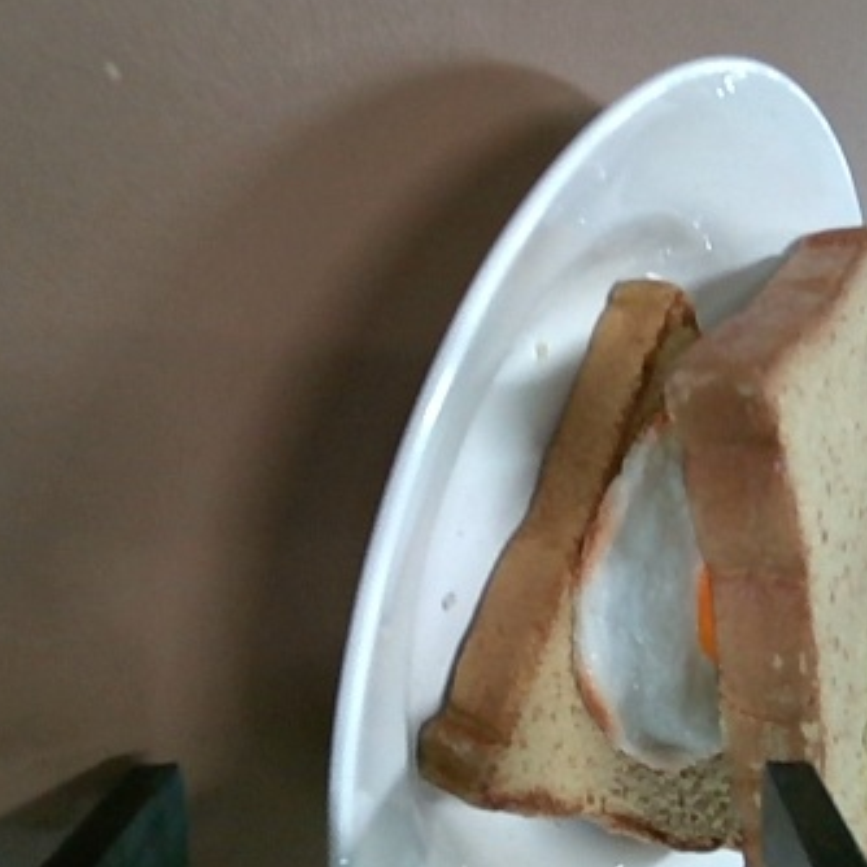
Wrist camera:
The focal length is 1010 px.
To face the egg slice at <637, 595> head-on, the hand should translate 1.2 in right and 0.8 in up.
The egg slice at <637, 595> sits 8.1 in from the camera.
